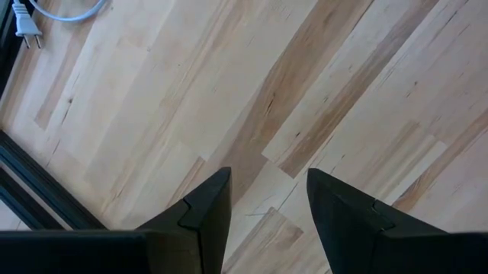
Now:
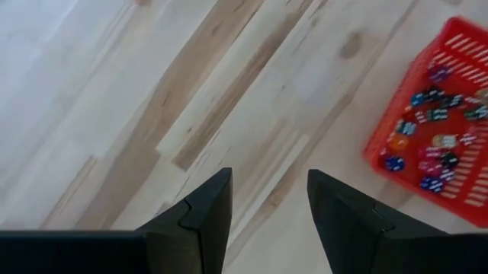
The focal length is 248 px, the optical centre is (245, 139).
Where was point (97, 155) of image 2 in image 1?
[204, 158]
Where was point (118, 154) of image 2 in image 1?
[224, 158]
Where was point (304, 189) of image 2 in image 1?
[435, 204]
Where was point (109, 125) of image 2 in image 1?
[214, 128]
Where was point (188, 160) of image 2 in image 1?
[297, 166]
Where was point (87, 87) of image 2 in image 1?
[190, 89]
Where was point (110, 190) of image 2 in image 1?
hidden
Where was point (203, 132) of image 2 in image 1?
[313, 137]
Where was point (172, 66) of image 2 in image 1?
[279, 63]
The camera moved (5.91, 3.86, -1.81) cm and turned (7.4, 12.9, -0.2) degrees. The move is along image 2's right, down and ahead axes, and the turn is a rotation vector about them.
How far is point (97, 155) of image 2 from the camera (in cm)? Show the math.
Same point in image 1: (204, 158)
Lens distortion: small
With the camera's turn undone = (204, 158) rotated by (-7.4, -12.9, 0.2) degrees = (142, 193)
Shift in x = 142 − 97 = 45 px
Pixels from centre = 142 − 245 = -103 px
Depth = (focal length × move right − pixels from centre × move ahead) ÷ shift = (248 × 5.91 − (-103) × (-1.81)) ÷ 45 = (1465.68 − 186.43) ÷ 45 = 1279.25 ÷ 45 = 28.4 cm
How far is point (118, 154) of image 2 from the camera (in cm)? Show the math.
Same point in image 1: (224, 158)
Lens distortion: small
With the camera's turn undone = (224, 158) rotated by (-7.4, -12.9, 0.2) degrees = (164, 192)
Shift in x = 164 − 118 = 46 px
Pixels from centre = 164 − 245 = -81 px
Depth = (focal length × move right − pixels from centre × move ahead) ÷ shift = (248 × 5.91 − (-81) × (-1.81)) ÷ 46 = (1465.68 − 146.61) ÷ 46 = 1319.07 ÷ 46 = 28.7 cm
